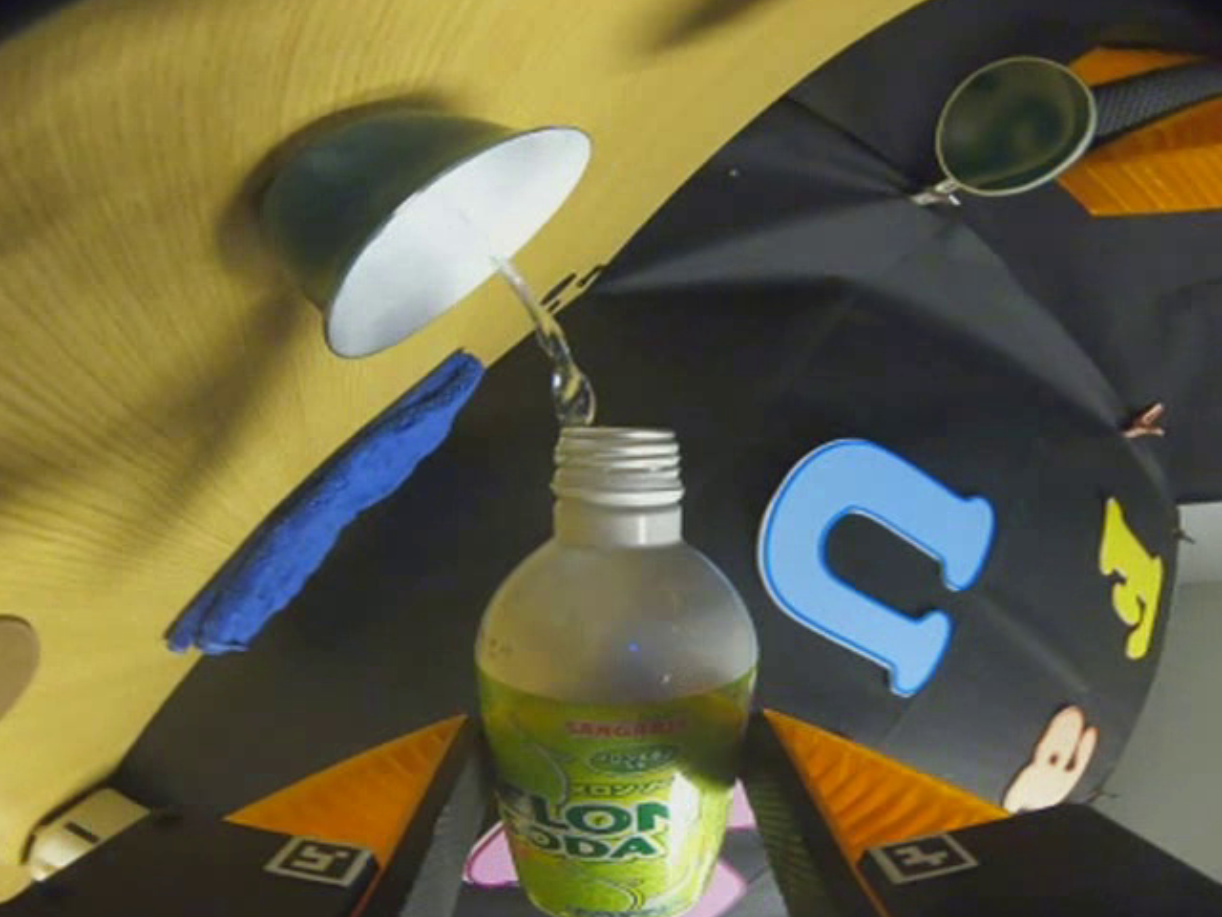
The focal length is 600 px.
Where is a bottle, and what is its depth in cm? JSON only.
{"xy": [615, 639], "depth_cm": 10.6}
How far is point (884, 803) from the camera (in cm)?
8.8
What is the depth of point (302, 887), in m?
0.058
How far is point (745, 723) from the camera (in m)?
0.123
